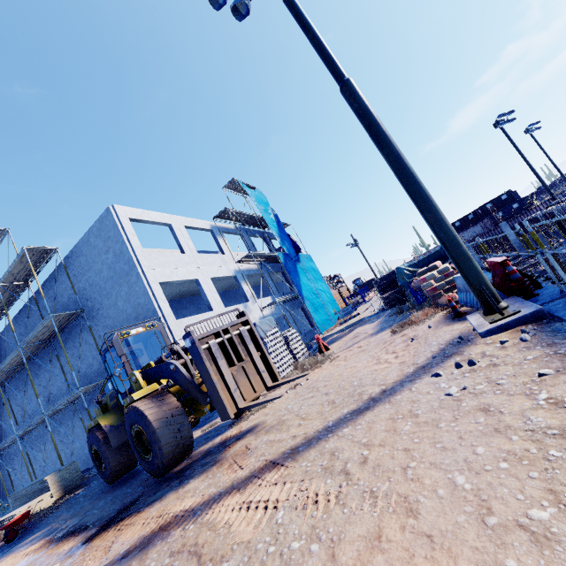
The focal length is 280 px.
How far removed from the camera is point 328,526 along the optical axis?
8.43ft

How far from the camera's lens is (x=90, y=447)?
31.8 ft

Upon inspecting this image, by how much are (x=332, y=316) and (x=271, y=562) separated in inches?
994

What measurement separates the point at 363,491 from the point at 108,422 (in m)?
9.61

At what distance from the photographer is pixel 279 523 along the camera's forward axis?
2965 mm

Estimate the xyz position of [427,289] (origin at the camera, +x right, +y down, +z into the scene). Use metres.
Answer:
(4.59, 0.21, 8.99)

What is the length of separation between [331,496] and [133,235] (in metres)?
15.3

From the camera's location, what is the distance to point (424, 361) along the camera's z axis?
5277 mm

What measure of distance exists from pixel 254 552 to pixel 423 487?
5.68 feet

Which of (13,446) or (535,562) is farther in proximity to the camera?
(13,446)

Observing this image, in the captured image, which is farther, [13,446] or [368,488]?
[13,446]

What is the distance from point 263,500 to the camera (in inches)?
137

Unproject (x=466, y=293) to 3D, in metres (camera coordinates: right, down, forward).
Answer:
(4.70, 0.26, 7.25)

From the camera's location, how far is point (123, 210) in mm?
15227

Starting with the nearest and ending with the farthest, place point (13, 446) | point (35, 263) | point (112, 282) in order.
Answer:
point (112, 282) < point (35, 263) < point (13, 446)

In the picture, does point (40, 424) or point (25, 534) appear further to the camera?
point (40, 424)

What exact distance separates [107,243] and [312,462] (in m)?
15.5

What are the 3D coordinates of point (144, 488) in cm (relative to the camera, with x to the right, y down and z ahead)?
(-342, 508, 699)

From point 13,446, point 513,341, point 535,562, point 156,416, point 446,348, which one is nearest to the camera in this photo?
point 535,562

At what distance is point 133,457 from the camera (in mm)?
9414

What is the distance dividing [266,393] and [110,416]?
5314mm

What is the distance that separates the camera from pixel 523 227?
5219cm

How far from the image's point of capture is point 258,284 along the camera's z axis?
1200 inches
